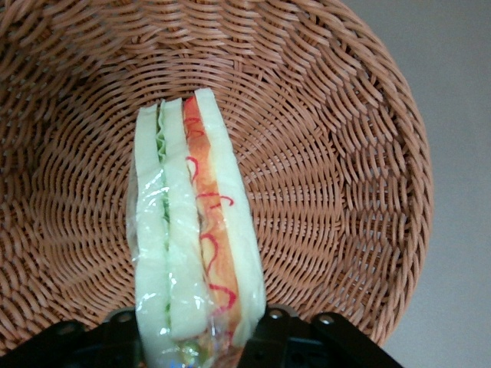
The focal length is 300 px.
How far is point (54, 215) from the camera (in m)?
0.196
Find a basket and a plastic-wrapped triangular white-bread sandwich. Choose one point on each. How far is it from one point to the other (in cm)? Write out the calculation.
Basket: pixel (324, 123), depth ≈ 20.5 cm
Plastic-wrapped triangular white-bread sandwich: pixel (200, 281), depth ≈ 10.9 cm
Offset in the image plane ≈ 10.6 cm
Depth offset = 20.5 - 10.9 = 9.6 cm
Distance = √(offset in the image plane² + depth offset²) = √(10.6² + 9.6²) = 14.3 cm
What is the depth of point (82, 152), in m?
0.194
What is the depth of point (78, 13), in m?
0.158
